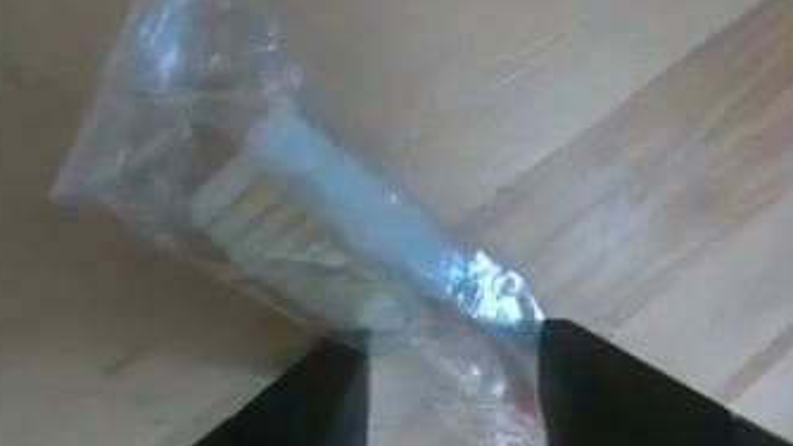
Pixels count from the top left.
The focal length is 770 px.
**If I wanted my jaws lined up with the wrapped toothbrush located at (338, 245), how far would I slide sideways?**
16 millimetres left.

